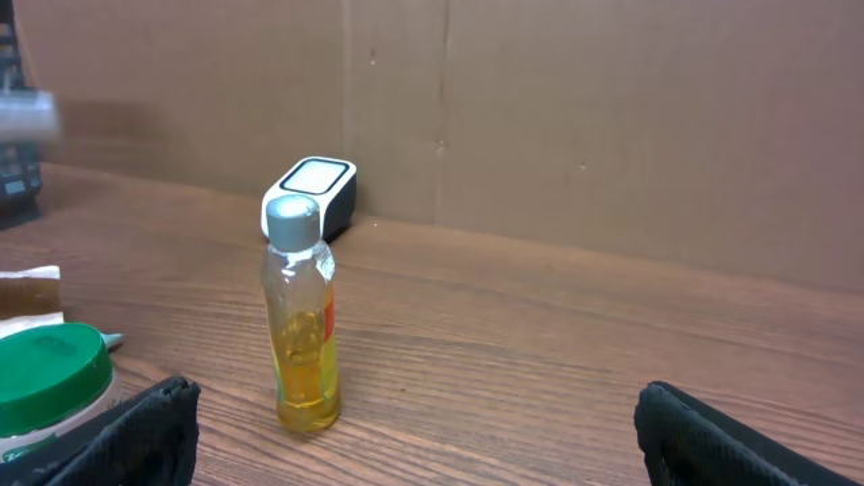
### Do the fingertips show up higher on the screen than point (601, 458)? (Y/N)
Y

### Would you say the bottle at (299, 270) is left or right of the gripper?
left

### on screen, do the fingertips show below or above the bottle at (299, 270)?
below

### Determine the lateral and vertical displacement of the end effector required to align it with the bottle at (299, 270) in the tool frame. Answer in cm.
7.8 left and 5.3 down

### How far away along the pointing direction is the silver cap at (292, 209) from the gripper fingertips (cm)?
16.5

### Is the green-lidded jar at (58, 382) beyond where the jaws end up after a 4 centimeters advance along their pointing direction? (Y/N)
Y

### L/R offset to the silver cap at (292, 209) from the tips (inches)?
3.1 left

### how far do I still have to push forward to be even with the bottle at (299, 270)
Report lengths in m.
0.157

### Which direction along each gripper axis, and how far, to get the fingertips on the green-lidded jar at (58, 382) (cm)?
19.5 left, 9.2 down and 10.4 forward

